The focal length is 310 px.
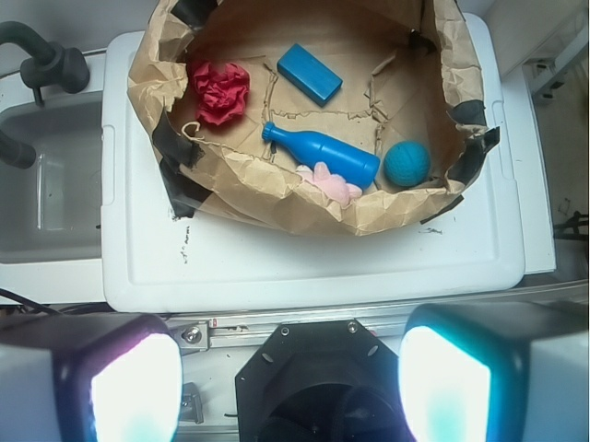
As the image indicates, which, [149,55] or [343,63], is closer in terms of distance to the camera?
[149,55]

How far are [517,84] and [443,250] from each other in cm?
20.7

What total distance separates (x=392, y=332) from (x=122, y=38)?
16.57 inches

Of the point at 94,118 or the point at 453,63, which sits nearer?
the point at 453,63

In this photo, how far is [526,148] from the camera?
0.307m

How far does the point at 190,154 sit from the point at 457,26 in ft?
0.680

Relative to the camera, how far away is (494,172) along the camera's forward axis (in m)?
0.303

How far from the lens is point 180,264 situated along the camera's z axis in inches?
11.65

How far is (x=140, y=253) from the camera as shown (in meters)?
0.297

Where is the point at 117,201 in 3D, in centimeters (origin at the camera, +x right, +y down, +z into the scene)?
(-16.4, -2.5, 30.2)

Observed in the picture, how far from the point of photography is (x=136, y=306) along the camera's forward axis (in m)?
0.291

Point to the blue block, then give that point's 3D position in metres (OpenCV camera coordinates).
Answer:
(310, 73), at (0.030, -0.154, 0.303)

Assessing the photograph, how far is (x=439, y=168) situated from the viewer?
27.2 cm

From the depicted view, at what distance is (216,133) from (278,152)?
0.066m

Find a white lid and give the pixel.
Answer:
(304, 267)

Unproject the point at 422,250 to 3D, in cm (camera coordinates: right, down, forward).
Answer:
(14.0, 2.4, 29.6)

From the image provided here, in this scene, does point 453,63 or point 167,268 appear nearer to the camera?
point 453,63

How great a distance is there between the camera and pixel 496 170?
0.994 ft

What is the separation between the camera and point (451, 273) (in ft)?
0.962
